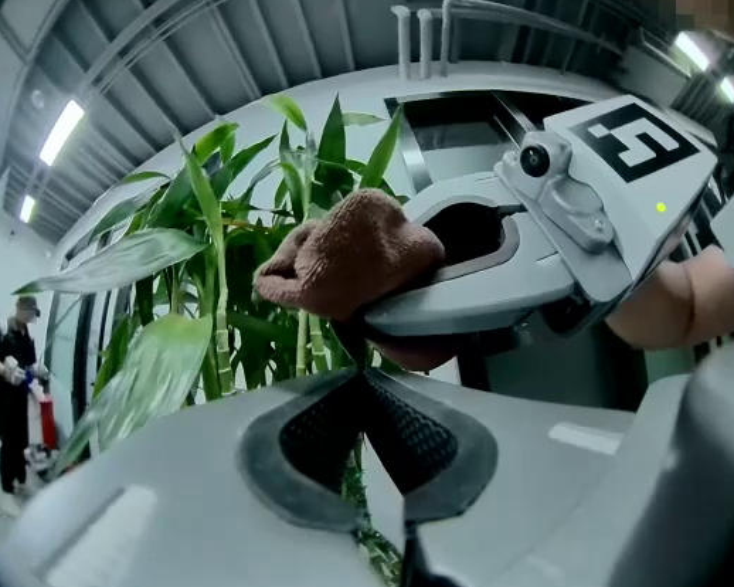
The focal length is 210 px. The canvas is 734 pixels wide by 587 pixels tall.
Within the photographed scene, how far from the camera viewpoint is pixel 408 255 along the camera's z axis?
3.50 inches

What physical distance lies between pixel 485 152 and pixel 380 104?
27.34 inches

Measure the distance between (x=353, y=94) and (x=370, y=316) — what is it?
65.67 inches

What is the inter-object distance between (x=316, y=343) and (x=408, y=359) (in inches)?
5.23

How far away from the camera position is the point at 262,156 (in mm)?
1041

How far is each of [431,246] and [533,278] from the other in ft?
0.160

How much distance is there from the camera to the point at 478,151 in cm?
89.2

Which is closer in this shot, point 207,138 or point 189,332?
point 189,332

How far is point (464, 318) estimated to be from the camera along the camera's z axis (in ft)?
0.295

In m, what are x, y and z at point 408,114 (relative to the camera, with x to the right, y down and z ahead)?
(0.256, -1.041, 0.980)

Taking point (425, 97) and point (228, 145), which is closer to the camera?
point (228, 145)

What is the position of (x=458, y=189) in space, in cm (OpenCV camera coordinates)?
(5.8, -6.4, 11.8)

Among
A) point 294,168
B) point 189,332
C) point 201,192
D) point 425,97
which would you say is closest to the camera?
point 189,332

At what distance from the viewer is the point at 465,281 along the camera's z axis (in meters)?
0.092

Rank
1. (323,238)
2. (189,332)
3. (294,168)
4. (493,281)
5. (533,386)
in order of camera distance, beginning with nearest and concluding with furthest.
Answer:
(323,238)
(493,281)
(189,332)
(294,168)
(533,386)

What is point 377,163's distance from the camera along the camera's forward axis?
30.1 cm

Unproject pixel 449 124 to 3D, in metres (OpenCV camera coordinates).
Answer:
(0.497, -0.971, 0.968)

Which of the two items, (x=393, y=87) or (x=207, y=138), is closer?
(x=207, y=138)

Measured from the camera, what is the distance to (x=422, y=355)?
0.130 meters

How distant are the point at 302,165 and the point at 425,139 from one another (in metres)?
1.027

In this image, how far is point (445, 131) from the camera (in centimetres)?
95.6

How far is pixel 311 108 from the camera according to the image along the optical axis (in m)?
1.092

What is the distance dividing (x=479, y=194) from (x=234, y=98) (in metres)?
2.347
